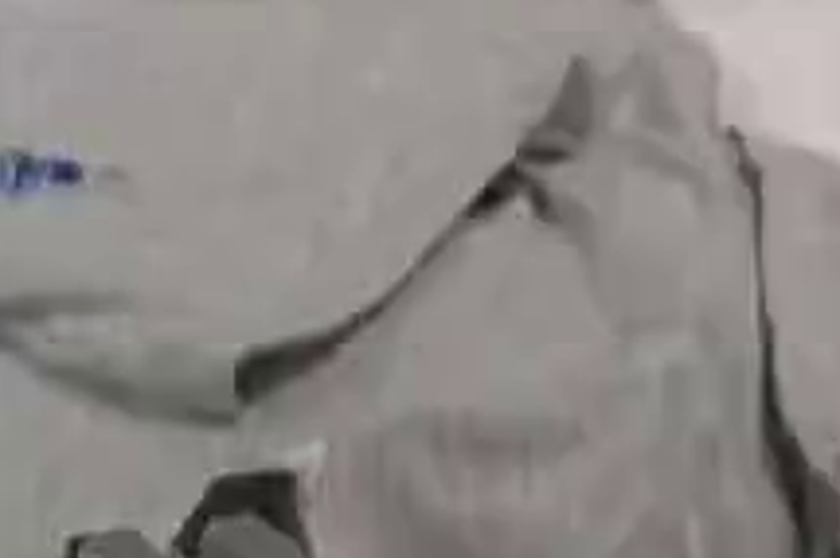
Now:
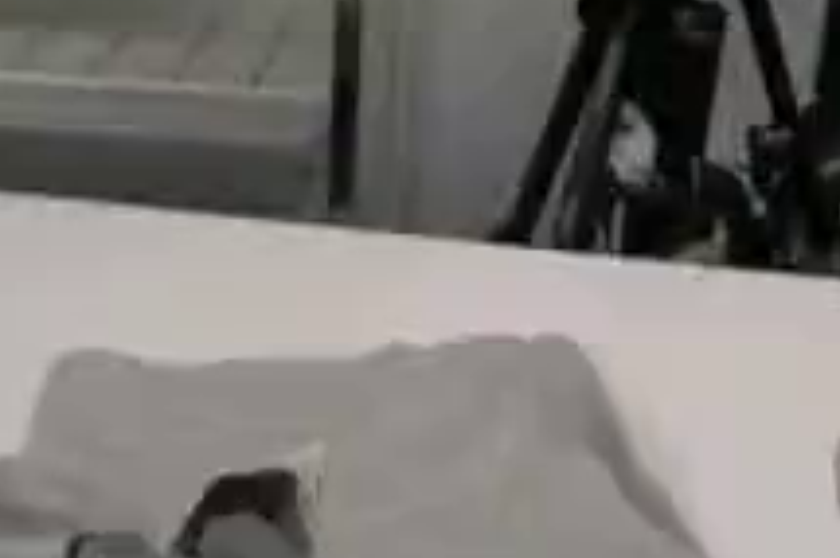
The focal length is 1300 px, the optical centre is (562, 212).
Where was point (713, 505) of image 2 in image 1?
[773, 137]
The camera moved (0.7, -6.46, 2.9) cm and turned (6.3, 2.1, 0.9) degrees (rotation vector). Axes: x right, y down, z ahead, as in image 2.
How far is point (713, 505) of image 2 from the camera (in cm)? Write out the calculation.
In image 1: (773, 137)
Lens distortion: small
Without the rotation = (773, 137) rotated by (-6.3, -2.1, -0.9) degrees = (724, 277)
Shift in y = 277 − 505 = -228 px
Pixels from centre = 277 − 212 = 65 px
Depth = (focal length × move down − pixels from centre × move ahead) / shift = (1300 × (-6.46) − 65 × 2.9) / (-228) = (-8398 − 188.5) / (-228) = -8586.5 / (-228) = 37.7 cm
